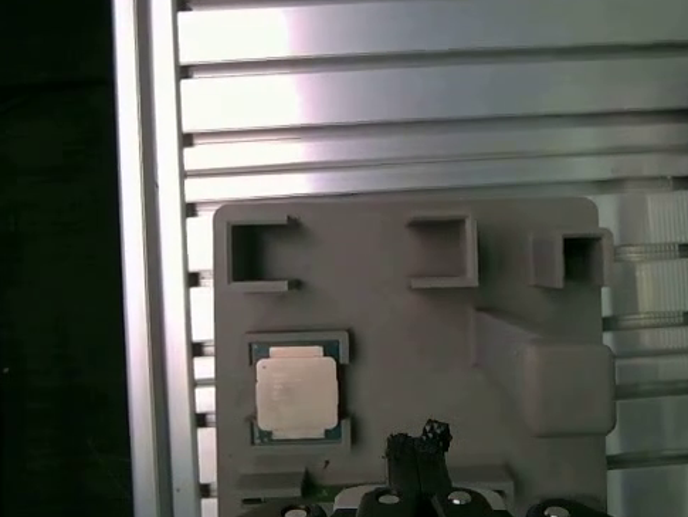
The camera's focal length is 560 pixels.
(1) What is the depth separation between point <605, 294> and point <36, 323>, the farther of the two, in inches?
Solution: About 33.7 in
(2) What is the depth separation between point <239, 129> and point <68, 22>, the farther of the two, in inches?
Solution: About 32.9 in
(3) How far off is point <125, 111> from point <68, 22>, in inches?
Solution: About 40.3 in
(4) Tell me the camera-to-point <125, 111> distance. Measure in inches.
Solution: About 12.9 in
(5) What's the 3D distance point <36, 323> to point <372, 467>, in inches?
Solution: About 42.1 in
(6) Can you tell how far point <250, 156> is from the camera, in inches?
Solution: About 12.8 in
